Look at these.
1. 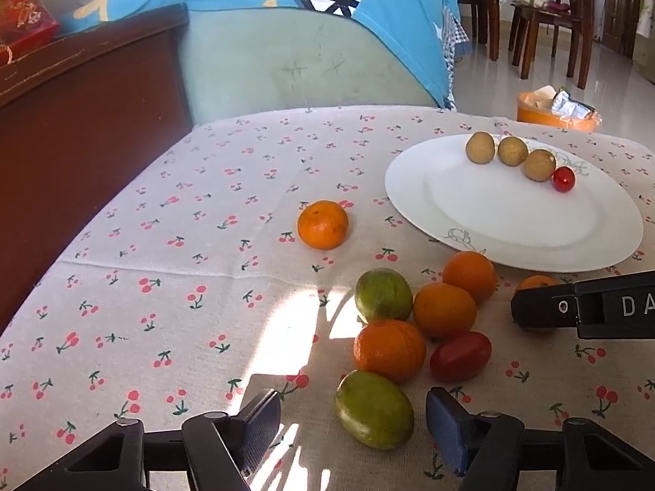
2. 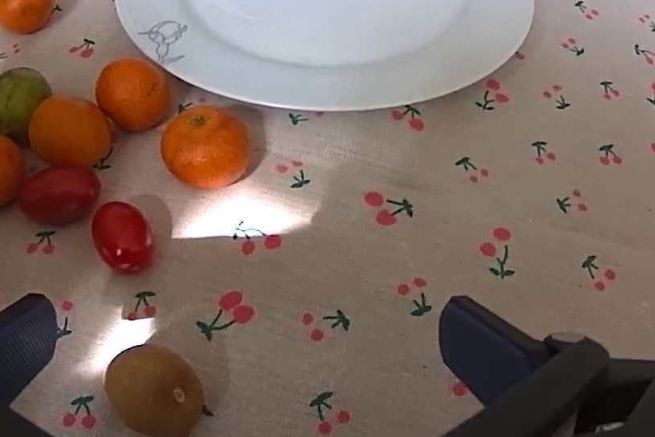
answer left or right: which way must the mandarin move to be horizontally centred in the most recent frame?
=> Right.
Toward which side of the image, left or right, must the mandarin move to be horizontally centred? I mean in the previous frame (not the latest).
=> Left.
